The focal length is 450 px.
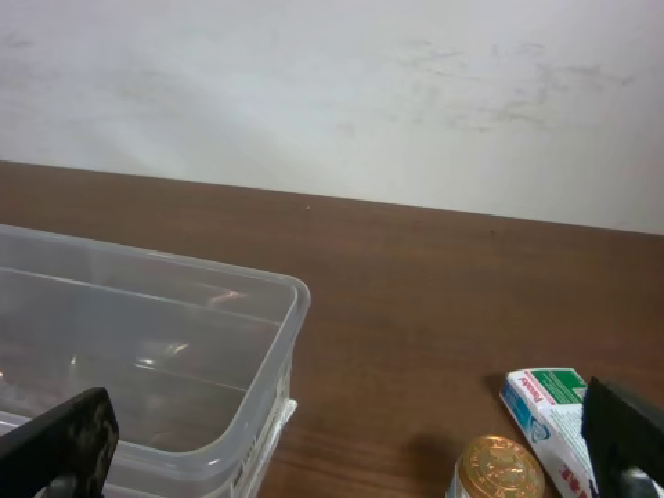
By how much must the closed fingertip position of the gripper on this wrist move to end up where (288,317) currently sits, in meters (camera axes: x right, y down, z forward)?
(-0.023, 0.002, 0.143)

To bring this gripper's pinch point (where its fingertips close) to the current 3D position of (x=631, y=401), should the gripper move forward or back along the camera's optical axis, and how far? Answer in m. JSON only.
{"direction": "back", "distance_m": 0.017}

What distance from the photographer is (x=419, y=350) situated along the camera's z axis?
0.371m

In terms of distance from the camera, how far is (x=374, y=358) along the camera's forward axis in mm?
359

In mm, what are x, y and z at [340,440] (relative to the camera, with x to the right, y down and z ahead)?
(6, 124, 291)

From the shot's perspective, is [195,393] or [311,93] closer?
[195,393]

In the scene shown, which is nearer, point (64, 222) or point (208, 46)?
point (64, 222)

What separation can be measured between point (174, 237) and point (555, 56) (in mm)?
489

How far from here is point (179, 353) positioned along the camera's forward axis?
0.315 meters

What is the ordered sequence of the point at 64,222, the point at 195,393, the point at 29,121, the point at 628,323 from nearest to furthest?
the point at 195,393
the point at 628,323
the point at 64,222
the point at 29,121

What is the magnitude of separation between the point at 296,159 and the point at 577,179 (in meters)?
0.374

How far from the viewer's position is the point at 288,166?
631 mm

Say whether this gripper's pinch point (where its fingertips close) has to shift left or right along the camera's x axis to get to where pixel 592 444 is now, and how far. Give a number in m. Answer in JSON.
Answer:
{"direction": "right", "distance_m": 0.049}

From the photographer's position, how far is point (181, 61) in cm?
58.1

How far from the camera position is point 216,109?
0.607 meters

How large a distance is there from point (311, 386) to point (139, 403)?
11.9 centimetres

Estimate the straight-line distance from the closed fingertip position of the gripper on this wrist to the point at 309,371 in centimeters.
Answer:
25.5

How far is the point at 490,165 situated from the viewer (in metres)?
0.591

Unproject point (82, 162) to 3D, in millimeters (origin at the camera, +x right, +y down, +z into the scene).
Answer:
(-378, -131, 674)

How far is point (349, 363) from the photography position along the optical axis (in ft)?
1.156

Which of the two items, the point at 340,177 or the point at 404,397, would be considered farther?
the point at 340,177

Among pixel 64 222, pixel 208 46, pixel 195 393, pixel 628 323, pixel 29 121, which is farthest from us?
pixel 29 121

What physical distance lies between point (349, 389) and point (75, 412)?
0.877 ft

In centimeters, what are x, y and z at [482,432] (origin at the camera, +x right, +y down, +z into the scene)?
(10.2, 12.4, 30.4)

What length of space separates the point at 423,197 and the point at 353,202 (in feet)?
0.322

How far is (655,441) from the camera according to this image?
0.068 meters

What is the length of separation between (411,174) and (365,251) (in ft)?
0.527
